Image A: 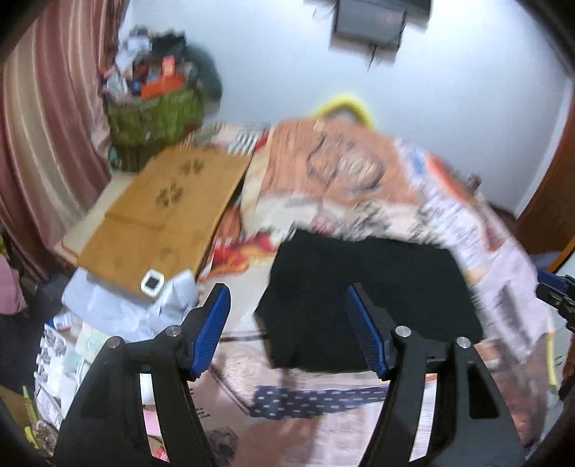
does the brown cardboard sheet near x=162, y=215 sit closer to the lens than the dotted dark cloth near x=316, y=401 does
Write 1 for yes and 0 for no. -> 0
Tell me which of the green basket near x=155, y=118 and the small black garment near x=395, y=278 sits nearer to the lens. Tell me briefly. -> Looks like the small black garment.
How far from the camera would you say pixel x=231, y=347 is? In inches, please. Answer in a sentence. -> I'd estimate 9.2 in.
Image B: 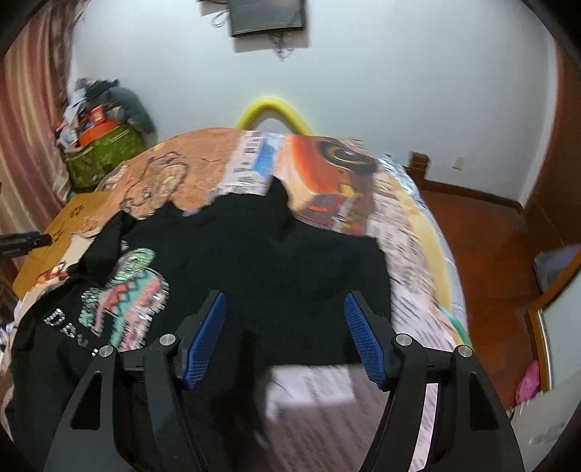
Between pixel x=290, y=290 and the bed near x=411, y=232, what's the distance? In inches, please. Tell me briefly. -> Just about 8.3 in.
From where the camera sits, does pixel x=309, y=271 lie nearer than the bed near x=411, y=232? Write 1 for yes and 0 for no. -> 1
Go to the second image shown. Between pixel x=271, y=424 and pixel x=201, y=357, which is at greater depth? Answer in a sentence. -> I'd go with pixel x=271, y=424.
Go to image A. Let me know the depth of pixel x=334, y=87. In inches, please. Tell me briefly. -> Around 46.1 in.
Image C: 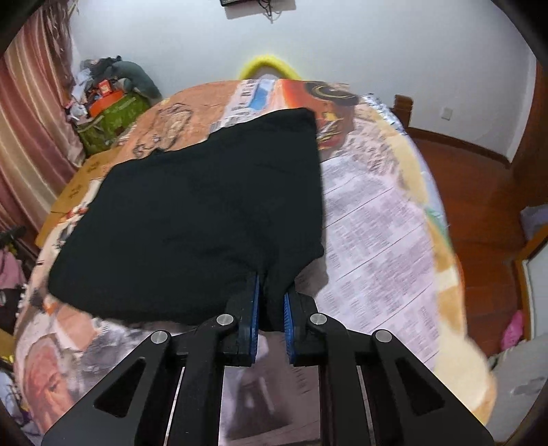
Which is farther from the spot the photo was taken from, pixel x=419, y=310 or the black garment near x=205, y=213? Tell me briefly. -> the black garment near x=205, y=213
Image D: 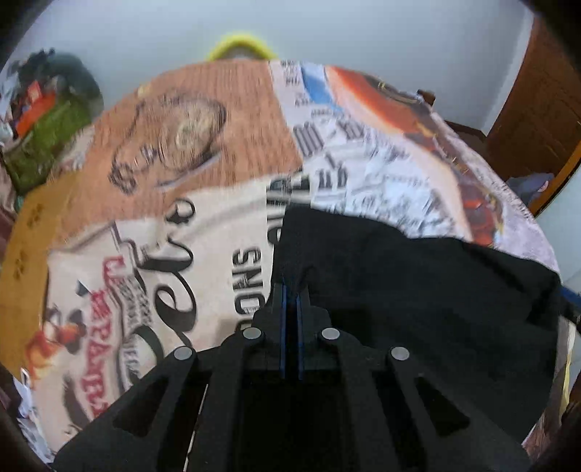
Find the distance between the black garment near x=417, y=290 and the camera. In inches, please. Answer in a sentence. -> It's about 5.0 in away.
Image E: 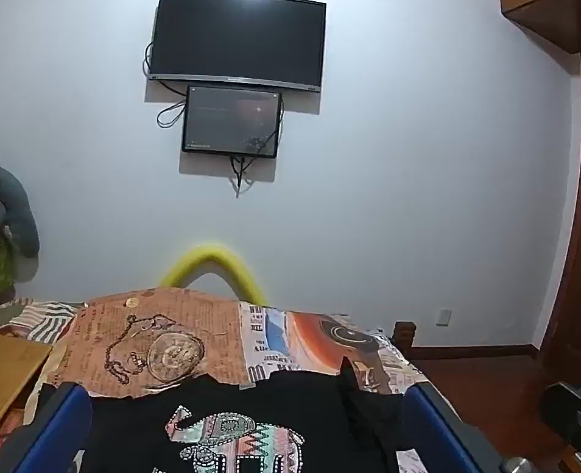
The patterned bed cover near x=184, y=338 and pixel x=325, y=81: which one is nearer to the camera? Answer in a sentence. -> The patterned bed cover near x=184, y=338 is nearer the lens.
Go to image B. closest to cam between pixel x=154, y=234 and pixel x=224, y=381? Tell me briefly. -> Pixel x=224, y=381, I think.
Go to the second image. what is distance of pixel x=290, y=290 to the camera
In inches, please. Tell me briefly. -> About 7.4 in.
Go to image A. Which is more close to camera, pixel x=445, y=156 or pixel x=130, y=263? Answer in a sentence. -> It looks like pixel x=130, y=263 is nearer.
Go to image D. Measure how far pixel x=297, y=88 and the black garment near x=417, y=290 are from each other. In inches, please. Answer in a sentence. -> It's about 15.4 in.
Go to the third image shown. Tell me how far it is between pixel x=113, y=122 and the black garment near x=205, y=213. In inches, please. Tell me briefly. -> Just about 60.3 in.
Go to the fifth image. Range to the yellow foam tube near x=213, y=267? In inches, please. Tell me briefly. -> Approximately 65.9 in.
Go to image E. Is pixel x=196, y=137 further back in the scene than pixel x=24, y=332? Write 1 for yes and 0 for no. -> 1
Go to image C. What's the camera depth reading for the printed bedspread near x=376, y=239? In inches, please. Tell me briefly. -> About 6.0 in.
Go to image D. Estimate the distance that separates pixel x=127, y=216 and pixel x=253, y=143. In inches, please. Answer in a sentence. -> It comes to 8.0 in.
